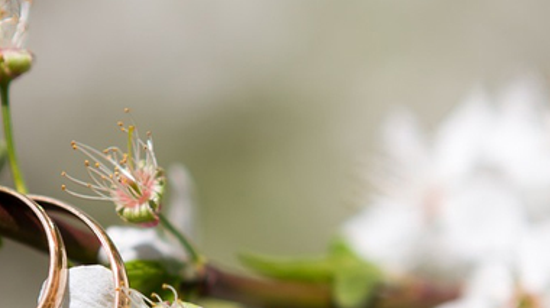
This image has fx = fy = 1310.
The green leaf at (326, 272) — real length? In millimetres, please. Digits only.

16

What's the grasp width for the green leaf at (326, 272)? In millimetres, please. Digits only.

7

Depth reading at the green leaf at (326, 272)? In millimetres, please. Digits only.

143

